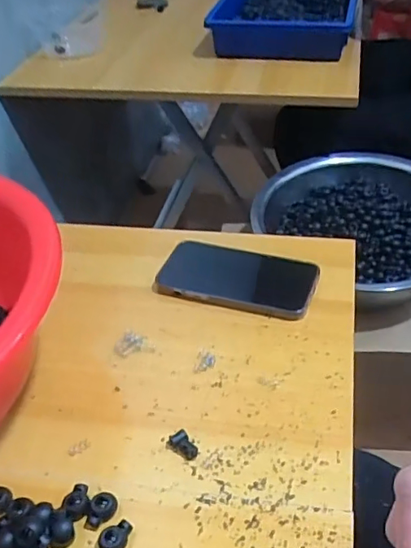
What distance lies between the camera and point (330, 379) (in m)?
0.40

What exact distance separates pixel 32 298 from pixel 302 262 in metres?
0.26

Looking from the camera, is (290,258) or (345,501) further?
(290,258)

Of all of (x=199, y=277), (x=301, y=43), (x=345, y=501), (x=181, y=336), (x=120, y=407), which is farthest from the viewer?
(x=301, y=43)

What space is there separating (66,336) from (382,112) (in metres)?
0.81

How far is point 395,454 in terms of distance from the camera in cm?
86.4

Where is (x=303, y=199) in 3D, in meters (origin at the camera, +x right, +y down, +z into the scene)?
(0.169, -0.121, 0.882)

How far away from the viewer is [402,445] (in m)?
0.86

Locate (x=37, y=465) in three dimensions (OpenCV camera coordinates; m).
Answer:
(-0.121, 0.140, 0.369)

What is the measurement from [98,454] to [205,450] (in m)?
0.08

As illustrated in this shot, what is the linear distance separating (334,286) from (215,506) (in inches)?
9.38

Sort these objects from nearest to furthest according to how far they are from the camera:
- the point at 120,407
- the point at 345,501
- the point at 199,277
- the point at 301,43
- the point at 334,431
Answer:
the point at 345,501
the point at 334,431
the point at 120,407
the point at 199,277
the point at 301,43

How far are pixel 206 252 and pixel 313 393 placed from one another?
0.20 metres

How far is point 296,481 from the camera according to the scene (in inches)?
13.30

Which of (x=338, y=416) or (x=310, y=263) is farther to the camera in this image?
(x=310, y=263)

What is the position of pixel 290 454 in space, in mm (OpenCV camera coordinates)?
(61, 131, 354)

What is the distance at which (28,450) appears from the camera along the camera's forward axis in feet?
1.25

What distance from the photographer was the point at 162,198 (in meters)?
1.61

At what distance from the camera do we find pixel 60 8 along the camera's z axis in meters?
1.09

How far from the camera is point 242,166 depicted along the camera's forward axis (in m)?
1.51

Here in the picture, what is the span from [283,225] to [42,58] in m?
0.53

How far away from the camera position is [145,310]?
486mm

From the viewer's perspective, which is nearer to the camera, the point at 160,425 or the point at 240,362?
the point at 160,425
